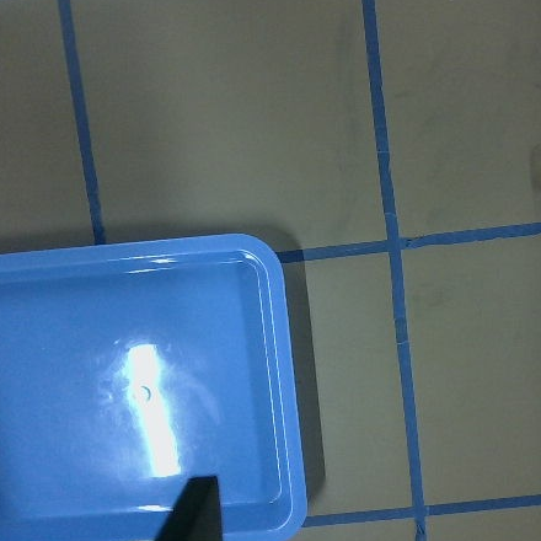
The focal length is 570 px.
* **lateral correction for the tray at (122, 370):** left
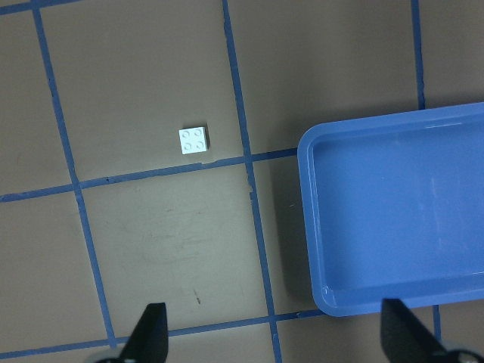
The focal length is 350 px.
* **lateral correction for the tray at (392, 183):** right
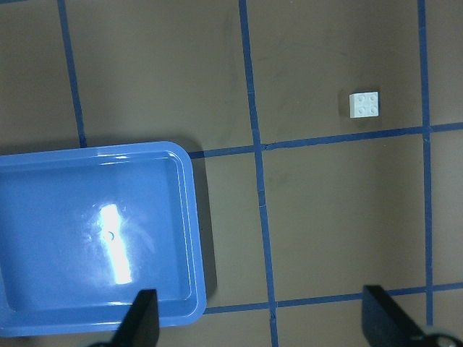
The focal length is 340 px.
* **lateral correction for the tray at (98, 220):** left
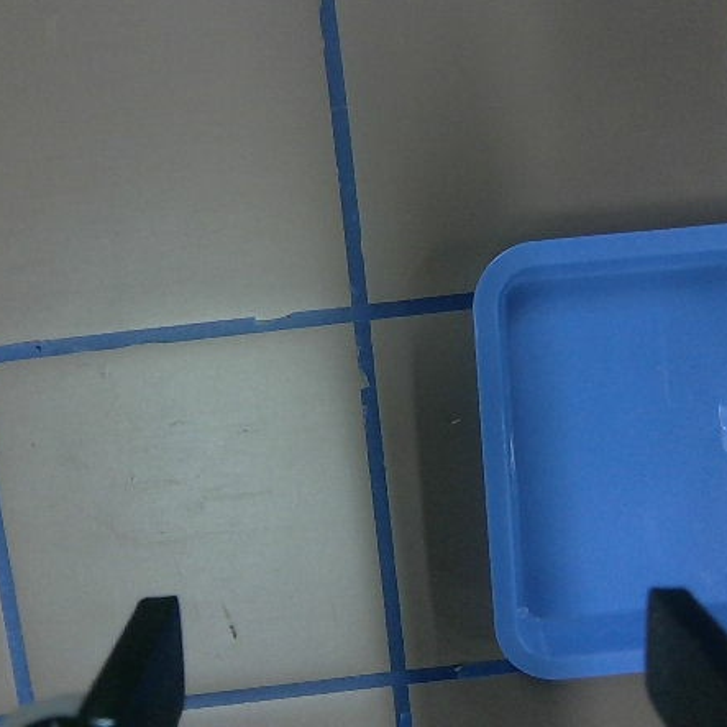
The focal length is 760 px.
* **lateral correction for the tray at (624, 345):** right
